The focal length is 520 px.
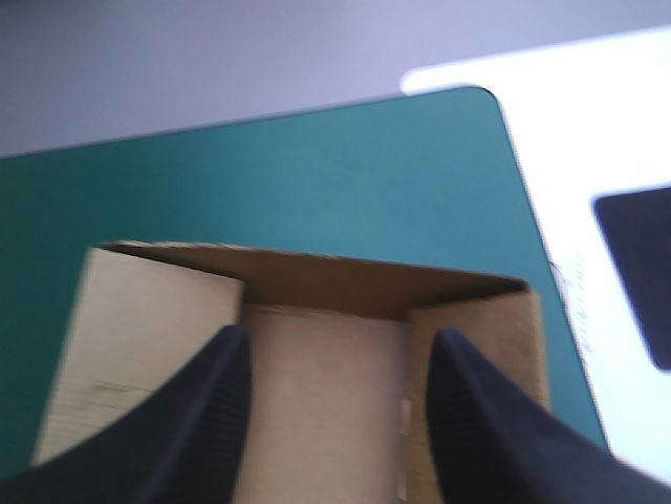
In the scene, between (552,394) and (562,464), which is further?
(552,394)

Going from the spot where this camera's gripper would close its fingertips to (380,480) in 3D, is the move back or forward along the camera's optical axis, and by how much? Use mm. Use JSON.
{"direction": "forward", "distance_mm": 242}

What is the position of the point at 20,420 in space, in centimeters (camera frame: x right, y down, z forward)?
(-25.9, 15.9, 43.1)

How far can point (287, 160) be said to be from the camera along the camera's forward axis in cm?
48.9

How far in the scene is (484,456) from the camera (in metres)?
0.08

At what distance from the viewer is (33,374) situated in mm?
445

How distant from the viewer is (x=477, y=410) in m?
0.09

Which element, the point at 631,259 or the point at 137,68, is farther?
the point at 137,68

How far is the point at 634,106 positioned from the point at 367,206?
0.25 meters

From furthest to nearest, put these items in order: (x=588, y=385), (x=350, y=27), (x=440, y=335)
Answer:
1. (x=350, y=27)
2. (x=588, y=385)
3. (x=440, y=335)

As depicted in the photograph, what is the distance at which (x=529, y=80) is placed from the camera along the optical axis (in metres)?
0.49

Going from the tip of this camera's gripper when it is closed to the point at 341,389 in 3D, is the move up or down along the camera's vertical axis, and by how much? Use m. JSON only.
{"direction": "down", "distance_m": 0.090}

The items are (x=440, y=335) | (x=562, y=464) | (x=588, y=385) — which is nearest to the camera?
(x=562, y=464)

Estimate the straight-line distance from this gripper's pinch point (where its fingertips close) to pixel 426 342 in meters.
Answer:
0.26

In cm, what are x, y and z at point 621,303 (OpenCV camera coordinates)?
(21.5, 5.7, 39.2)

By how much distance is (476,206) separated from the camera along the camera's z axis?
1.445 feet

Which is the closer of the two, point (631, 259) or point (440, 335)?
point (440, 335)

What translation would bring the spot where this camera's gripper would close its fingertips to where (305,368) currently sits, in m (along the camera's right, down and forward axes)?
(-0.024, 0.077, 0.281)

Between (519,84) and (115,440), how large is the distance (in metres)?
0.49

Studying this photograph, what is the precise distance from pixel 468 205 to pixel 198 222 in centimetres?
24.2

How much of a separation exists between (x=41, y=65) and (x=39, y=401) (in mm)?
378

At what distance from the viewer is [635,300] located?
392mm

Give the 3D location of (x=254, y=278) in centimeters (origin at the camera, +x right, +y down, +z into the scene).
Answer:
(-5.3, 3.4, 34.5)

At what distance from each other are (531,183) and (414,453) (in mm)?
239

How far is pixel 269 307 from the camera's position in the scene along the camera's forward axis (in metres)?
0.43

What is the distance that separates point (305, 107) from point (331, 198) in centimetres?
10.7

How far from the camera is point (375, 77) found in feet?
1.69
